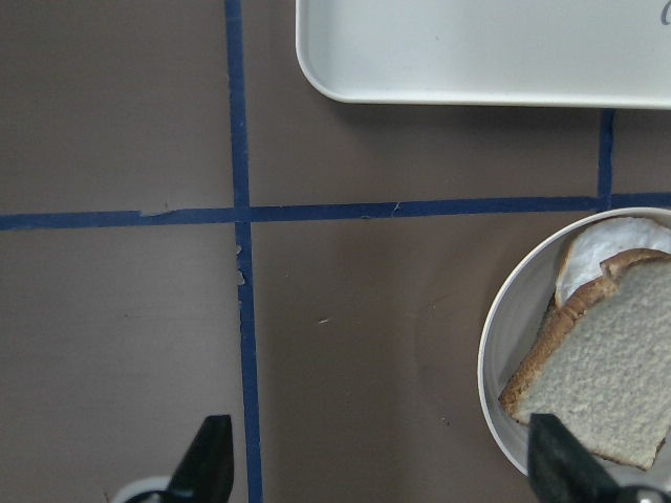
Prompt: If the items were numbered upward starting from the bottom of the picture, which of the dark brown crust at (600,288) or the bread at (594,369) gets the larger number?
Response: the dark brown crust

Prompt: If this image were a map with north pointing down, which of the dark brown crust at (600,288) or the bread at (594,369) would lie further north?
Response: the bread

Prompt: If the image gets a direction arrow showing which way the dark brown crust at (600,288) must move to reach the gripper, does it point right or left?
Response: left

